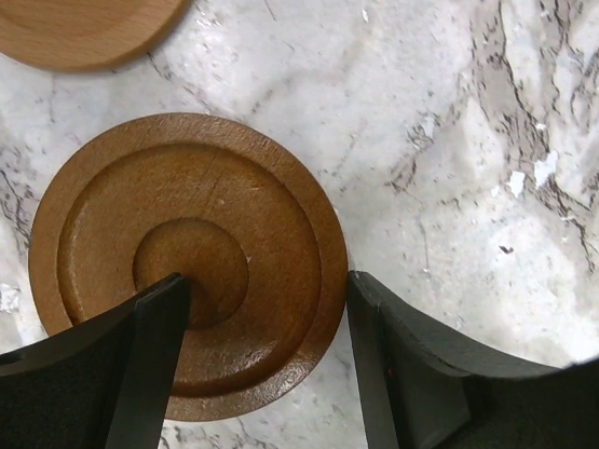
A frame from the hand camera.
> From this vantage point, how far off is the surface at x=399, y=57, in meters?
0.143 m
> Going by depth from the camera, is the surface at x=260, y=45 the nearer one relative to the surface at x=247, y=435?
Yes
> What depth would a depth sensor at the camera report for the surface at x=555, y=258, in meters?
0.157 m
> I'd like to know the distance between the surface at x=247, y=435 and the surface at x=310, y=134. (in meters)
0.119 m
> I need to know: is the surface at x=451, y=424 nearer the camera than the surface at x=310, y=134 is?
Yes
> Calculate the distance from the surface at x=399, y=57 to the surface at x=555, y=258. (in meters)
0.092 m
